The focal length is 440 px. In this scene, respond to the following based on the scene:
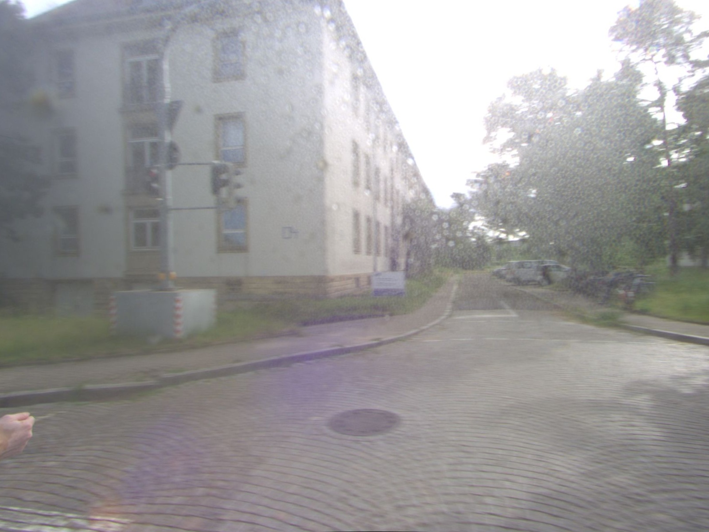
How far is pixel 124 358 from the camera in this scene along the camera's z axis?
24.4 ft

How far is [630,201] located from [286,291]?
66.3ft

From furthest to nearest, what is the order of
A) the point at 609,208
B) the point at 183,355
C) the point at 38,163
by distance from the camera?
the point at 609,208 → the point at 38,163 → the point at 183,355

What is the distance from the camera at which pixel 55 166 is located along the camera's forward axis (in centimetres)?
2105

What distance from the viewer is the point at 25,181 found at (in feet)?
60.0

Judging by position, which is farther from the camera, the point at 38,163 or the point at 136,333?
the point at 38,163

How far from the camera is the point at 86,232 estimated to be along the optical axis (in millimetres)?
20721

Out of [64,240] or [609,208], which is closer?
[64,240]

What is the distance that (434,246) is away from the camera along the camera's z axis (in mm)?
35361

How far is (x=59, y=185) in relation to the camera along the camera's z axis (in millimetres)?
21030

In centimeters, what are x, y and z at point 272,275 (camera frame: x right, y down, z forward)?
(-341, 41, 1847)

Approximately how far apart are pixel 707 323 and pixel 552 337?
169 inches

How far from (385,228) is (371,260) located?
17.5 feet

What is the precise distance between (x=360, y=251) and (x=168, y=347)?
15.9 meters

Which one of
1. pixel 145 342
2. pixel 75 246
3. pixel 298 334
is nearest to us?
pixel 145 342

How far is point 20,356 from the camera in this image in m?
7.28

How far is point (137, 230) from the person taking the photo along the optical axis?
20823 mm

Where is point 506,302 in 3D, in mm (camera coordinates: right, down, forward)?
(6279, 1445, 17599)

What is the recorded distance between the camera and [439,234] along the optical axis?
3485cm

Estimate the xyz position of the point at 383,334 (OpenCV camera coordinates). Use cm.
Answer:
(72, 156, 1035)

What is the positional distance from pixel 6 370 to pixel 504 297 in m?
18.6

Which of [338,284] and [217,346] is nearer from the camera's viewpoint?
[217,346]

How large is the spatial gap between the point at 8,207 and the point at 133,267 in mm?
4868
